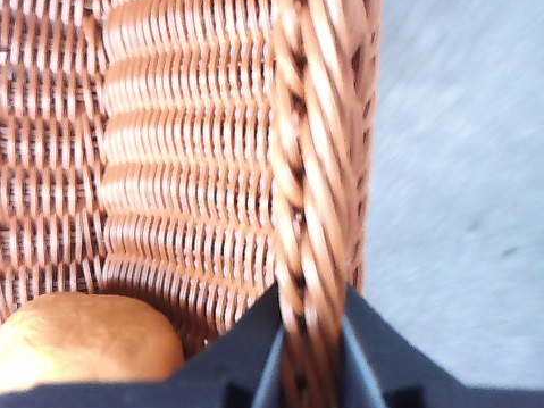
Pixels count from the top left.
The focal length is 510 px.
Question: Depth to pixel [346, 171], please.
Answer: approximately 9.4cm

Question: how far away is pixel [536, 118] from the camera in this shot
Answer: approximately 28.8cm

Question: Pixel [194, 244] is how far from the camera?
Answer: approximately 17.9cm

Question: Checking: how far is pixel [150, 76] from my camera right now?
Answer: approximately 19.2cm

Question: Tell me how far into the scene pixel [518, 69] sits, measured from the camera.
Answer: approximately 29.6cm

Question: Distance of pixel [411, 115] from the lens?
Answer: approximately 32.3cm

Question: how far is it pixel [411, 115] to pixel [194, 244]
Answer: approximately 19.9cm

